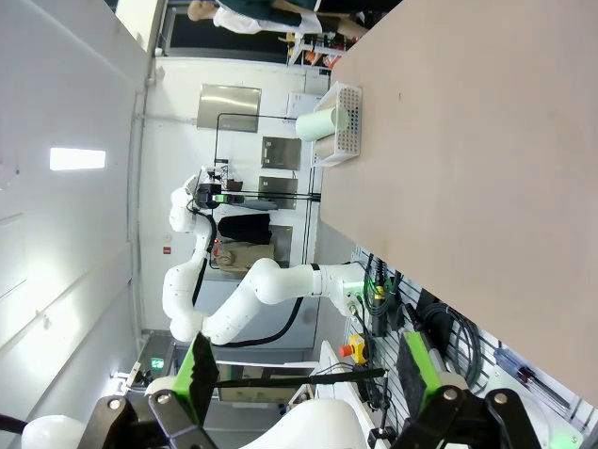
* **the surface at 347,348-to-surface at 253,66 depth gap:** 3.1 m.
* **the surface at 540,114-to-surface at 251,299 depth gap:** 0.7 m.
* **the surface at 89,380-to-surface at 143,184 depth gap:** 1.4 m.
* **the surface at 72,204 depth:** 2.5 m.
* **Distance (the surface at 540,114, the surface at 72,204):** 3.1 m.
